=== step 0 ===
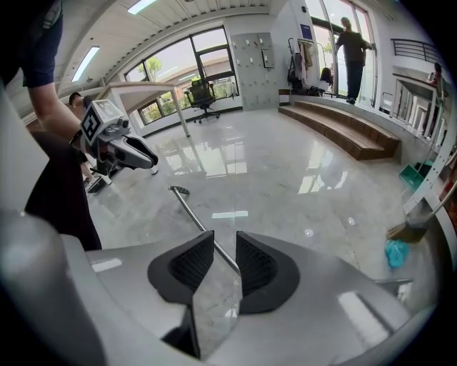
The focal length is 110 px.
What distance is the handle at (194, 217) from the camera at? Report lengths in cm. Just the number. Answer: 34
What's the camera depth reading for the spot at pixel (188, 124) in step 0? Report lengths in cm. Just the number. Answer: 242
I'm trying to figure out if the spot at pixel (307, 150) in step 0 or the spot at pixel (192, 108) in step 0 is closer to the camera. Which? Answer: spot at pixel (307, 150) in step 0
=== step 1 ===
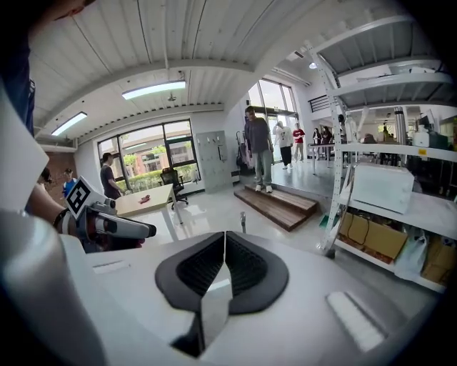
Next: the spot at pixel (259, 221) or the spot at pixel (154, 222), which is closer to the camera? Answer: spot at pixel (259, 221)
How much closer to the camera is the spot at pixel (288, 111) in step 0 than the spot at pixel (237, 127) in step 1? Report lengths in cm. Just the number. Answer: 213
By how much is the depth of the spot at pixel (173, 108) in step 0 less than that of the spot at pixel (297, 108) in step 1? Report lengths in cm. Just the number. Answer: 157
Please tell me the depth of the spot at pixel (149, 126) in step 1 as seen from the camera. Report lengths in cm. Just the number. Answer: 280
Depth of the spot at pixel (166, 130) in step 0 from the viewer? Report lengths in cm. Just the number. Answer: 263
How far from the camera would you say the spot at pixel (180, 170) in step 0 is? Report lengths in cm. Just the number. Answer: 73
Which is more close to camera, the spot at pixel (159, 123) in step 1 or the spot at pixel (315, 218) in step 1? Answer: spot at pixel (315, 218) in step 1
